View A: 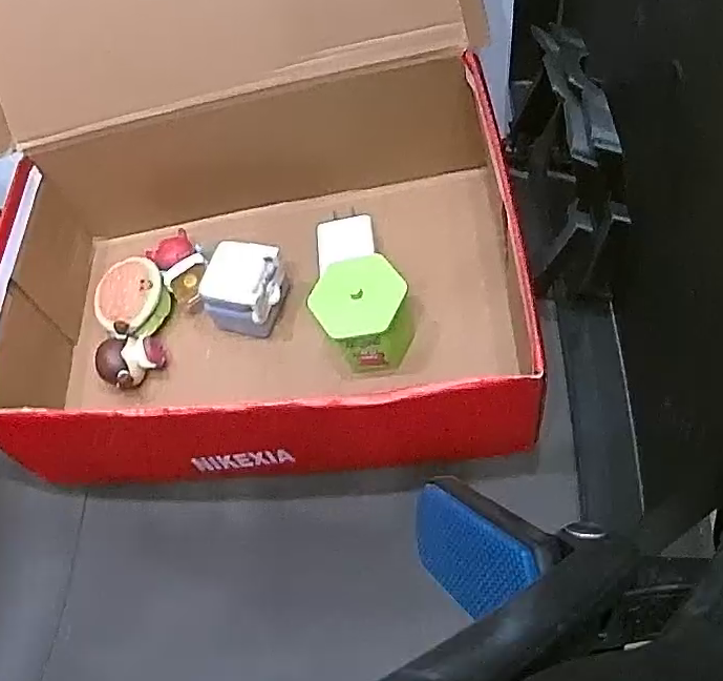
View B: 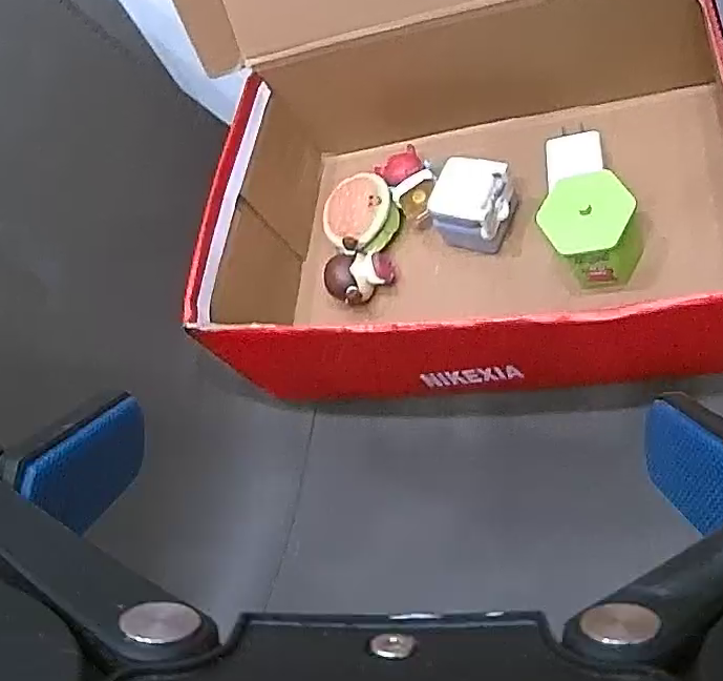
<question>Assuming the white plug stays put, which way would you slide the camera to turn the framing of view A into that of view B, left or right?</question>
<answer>Left</answer>
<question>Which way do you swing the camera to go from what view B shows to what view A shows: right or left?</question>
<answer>Right</answer>
